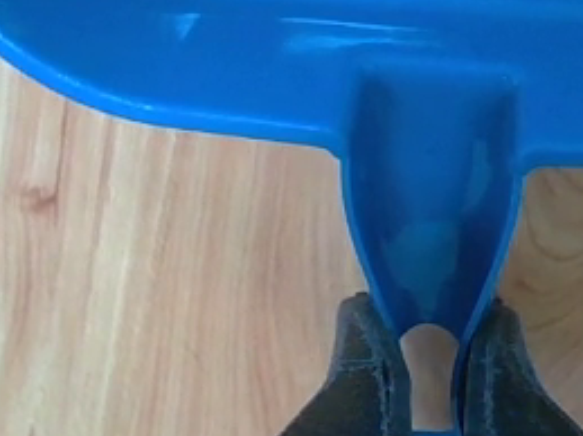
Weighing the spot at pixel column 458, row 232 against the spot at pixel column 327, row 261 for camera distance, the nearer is the spot at pixel column 458, row 232.
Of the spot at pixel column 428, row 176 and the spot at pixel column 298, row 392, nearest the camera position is the spot at pixel column 428, row 176.
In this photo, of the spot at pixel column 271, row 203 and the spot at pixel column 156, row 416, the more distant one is the spot at pixel column 156, row 416.
